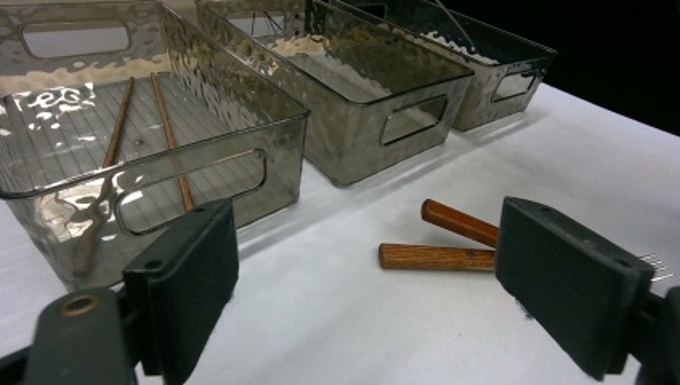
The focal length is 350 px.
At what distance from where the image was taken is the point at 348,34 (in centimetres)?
41.9

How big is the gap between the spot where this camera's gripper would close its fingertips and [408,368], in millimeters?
112

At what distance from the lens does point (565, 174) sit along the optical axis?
352mm

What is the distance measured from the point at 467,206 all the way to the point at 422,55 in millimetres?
163

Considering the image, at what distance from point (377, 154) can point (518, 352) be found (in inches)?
6.55

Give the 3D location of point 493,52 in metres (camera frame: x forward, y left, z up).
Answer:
(0.461, -0.204, 0.188)

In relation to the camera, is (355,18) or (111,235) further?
(355,18)

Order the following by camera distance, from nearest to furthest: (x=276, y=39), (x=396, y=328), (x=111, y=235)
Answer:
(x=111, y=235)
(x=396, y=328)
(x=276, y=39)

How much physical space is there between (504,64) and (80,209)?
1.195 ft

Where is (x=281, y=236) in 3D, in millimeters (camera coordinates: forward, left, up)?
(239, 40, -30)

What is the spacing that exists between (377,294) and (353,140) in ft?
0.36

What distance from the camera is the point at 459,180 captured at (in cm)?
31.8

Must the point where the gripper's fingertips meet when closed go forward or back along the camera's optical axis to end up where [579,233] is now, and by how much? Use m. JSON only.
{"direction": "back", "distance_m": 0.039}

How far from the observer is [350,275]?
0.22 metres

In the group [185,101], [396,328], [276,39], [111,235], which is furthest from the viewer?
[276,39]

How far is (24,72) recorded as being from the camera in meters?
0.31

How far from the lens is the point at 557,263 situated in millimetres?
76

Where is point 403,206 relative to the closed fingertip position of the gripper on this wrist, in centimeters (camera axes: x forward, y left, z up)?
(16.7, -4.1, -0.3)

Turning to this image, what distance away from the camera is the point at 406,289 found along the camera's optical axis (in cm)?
22.0

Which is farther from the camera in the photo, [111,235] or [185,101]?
[185,101]

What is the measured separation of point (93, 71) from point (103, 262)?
264mm

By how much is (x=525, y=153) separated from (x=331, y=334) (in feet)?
0.98

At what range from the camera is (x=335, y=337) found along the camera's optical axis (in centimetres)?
19.0

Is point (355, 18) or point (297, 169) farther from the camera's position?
point (355, 18)

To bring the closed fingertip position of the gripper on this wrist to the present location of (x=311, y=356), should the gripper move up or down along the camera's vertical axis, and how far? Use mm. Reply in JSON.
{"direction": "down", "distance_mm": 78}

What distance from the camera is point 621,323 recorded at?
6.4cm

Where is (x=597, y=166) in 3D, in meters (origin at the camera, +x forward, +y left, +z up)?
(0.374, -0.279, 0.029)
